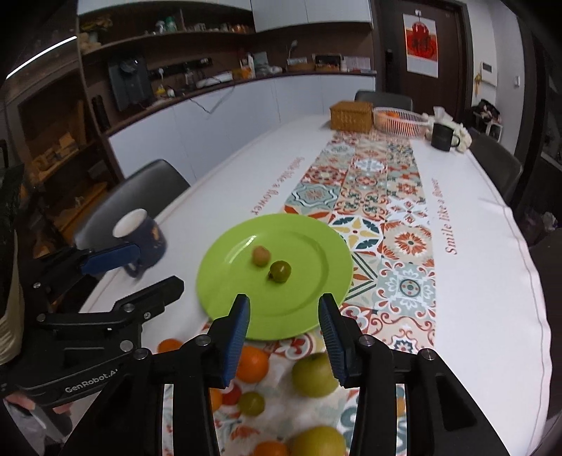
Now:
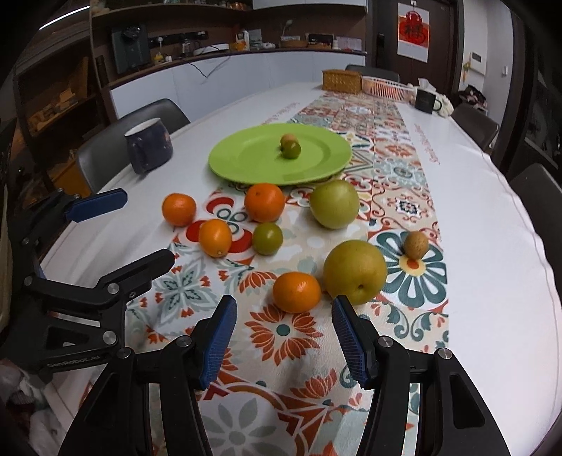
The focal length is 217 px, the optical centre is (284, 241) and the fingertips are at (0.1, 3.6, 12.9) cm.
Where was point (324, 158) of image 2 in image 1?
[322, 277]
